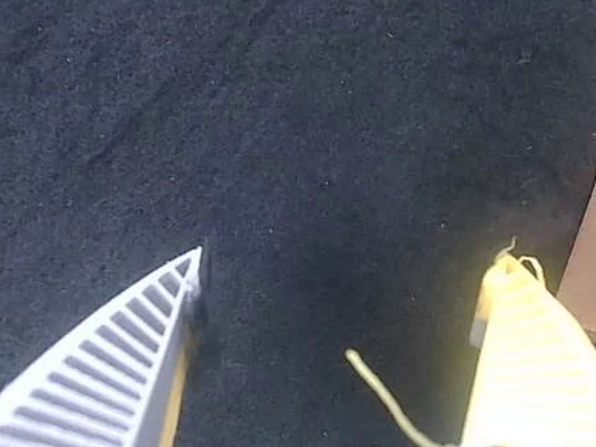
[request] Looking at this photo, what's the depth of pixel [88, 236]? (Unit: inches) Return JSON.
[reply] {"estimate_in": 7}
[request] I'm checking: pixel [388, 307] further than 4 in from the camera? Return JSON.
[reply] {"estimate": true}
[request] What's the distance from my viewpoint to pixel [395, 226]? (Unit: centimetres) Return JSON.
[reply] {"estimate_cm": 21}
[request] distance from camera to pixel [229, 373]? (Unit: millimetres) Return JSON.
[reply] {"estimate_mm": 196}
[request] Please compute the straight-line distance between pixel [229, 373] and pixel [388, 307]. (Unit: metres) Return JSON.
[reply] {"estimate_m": 0.05}
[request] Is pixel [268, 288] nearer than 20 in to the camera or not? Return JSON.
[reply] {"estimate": true}
